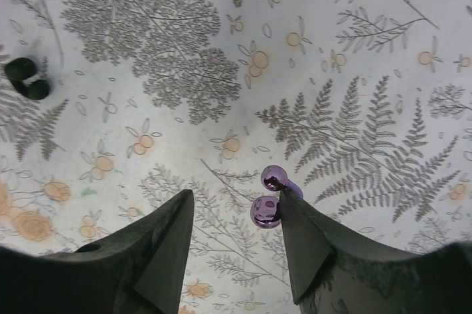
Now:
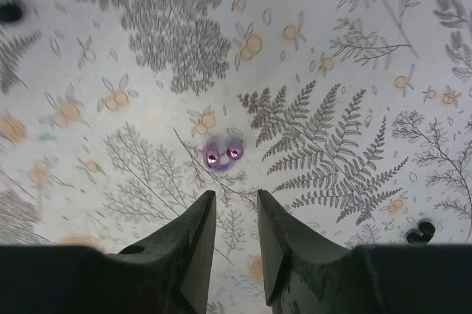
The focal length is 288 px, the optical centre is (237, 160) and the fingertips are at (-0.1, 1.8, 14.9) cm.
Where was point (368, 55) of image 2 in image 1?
[380, 40]
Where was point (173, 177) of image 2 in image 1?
[211, 208]
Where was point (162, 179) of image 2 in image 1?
[200, 212]
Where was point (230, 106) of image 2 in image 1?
[250, 125]
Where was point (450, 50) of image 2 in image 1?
out of view
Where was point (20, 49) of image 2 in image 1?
[53, 118]
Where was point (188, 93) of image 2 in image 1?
[207, 122]
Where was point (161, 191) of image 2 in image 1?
[202, 223]
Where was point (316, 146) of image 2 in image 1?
[349, 145]
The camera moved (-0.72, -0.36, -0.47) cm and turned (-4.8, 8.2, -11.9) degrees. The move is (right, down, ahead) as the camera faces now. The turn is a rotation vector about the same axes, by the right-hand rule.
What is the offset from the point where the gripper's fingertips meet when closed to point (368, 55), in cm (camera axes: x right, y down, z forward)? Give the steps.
In image 1: (380, 40)
Lens distortion: small
With the camera's turn undone = (380, 40) rotated by (4.8, -8.2, 11.9) degrees = (359, 47)
Disparity in x = 359 - 368 = -9 px, too small to triangulate
Depth by eye ~ 19.3 cm
Right of the camera ~ 8.8 cm
Down from the camera ~ -7.2 cm
Offset = (right, down, depth) - fingertips = (8.8, -7.2, 19.3) - (-0.1, 1.8, 14.9) = (8.9, -9.0, 4.4) cm
Between the fingers? no
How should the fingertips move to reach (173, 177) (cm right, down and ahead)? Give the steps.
In image 1: (211, 208)
Lens distortion: small
With the camera's turn undone = (211, 208) rotated by (4.8, -8.2, 11.9) degrees = (162, 174)
Disparity in x = 162 - 173 = -11 px
Pixels from centre = 162 - 237 = -75 px
Depth = (focal length * move right - pixels from centre * move ahead) / disparity = (288 * (-0.72) - (-75) * (-0.47)) / (-11) = (-207.36 - 35.25) / (-11) = -242.61 / (-11) = 22.1 cm
Right of the camera = (x - centre x) * depth / focal length = (173 - 237) * 22.1 / 288 = -4.9 cm
Down from the camera = (y - centre y) * depth / focal length = (177 - 160) * 22.1 / 288 = 1.3 cm
Offset = (right, down, depth) - fingertips = (-4.9, 1.3, 22.1) - (-0.1, 1.8, 14.9) = (-4.8, -0.5, 7.2) cm
Between the fingers? no
